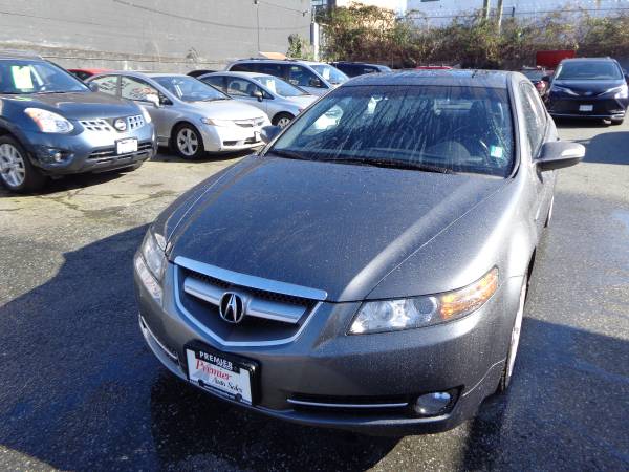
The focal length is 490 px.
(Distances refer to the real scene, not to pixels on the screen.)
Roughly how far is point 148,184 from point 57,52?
946 cm

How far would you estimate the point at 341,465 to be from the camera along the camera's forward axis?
2020mm

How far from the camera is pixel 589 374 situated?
2.59 m

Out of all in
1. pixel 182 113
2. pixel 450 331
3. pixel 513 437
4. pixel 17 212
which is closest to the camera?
pixel 450 331

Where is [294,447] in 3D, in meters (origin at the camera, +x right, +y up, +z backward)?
(-0.09, -0.91, -2.11)

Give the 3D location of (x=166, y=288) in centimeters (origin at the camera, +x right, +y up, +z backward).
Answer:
(-64, -23, -211)

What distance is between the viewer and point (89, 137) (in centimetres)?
564

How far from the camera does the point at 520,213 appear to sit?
2.41 metres

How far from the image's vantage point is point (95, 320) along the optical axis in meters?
3.09

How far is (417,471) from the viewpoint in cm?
200

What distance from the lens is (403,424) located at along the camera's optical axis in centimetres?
182

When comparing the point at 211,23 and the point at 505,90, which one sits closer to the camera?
the point at 505,90

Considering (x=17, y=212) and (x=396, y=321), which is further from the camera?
(x=17, y=212)

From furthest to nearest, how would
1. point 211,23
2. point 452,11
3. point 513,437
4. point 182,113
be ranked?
1. point 452,11
2. point 211,23
3. point 182,113
4. point 513,437

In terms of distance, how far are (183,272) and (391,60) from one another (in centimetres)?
3003

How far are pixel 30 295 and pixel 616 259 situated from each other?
4.59m

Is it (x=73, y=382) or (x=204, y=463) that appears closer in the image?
(x=204, y=463)

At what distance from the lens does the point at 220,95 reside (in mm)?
8867

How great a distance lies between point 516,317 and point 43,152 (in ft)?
17.3

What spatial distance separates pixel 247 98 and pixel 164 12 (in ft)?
32.4

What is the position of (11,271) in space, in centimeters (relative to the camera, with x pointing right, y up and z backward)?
(-234, -27, -378)

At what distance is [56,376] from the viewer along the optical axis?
8.44ft

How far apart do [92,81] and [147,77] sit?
1.21 meters
